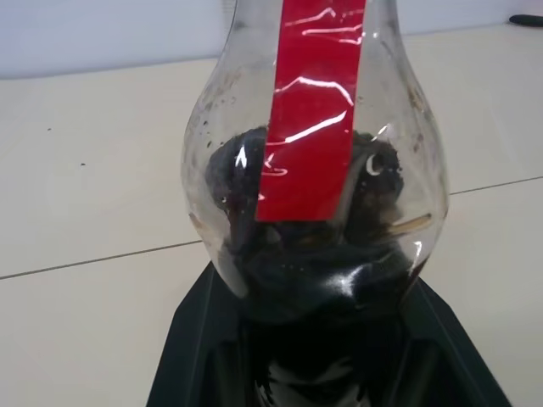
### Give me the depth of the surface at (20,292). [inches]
Around 7.5 in.

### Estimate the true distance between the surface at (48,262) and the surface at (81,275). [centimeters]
Straight line: 2.8 cm.

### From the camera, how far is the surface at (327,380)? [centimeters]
6.6 cm from the camera.

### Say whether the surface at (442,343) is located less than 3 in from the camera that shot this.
yes

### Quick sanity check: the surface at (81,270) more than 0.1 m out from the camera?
yes

